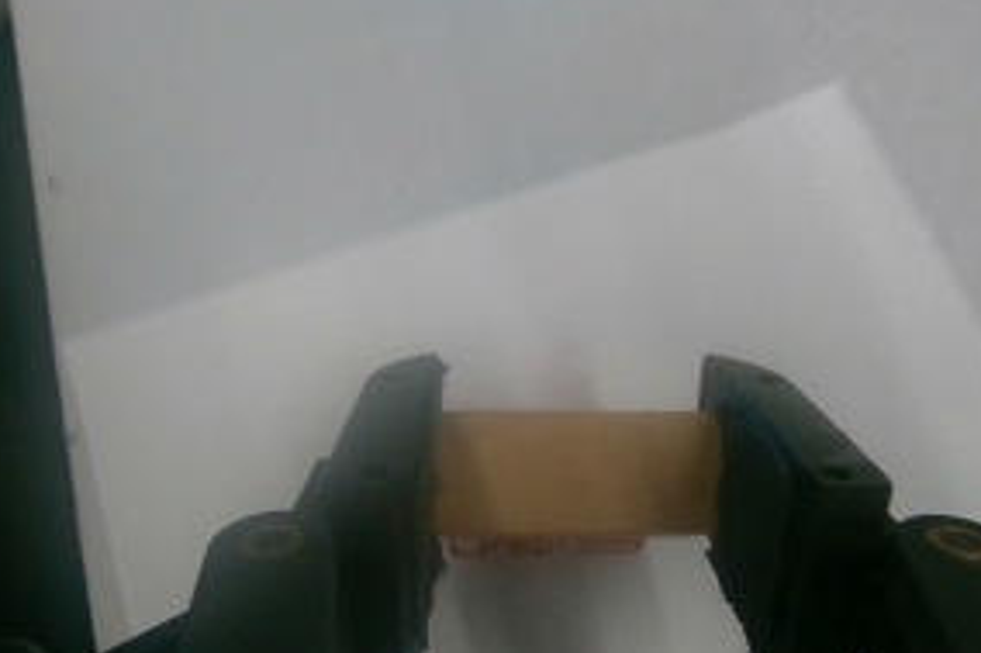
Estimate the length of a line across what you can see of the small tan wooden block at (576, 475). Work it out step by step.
Physical size ≈ 1.5 cm
Edge pixels: (576, 412), (576, 540)
Size in the image = 540 − 412 = 128 px
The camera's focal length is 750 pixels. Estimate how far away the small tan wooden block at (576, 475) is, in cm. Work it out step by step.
Distance = focal length × physical size / size in the image = 750 × 1.5 / 128 = 8.8 cm
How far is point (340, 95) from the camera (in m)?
0.14
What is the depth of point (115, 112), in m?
0.14
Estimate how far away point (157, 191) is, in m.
0.14
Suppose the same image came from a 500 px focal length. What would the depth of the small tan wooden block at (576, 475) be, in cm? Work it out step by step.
Distance = focal length × physical size / size in the image = 500 × 1.5 / 128 = 5.9 cm
